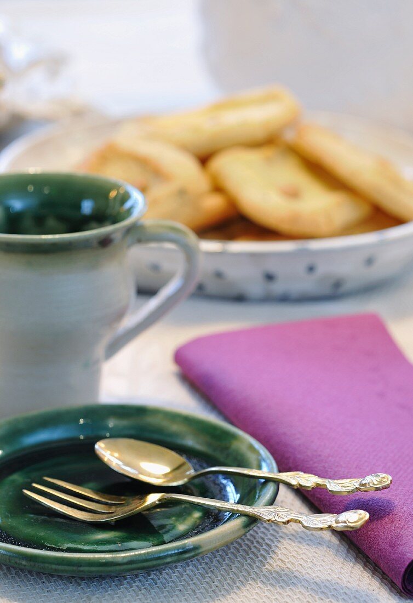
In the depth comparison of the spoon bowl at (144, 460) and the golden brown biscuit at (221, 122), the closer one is the spoon bowl.
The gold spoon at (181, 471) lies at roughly 47 cm from the camera.
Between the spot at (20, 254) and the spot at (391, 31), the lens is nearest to the spot at (20, 254).
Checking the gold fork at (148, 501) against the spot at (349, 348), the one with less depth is the gold fork at (148, 501).
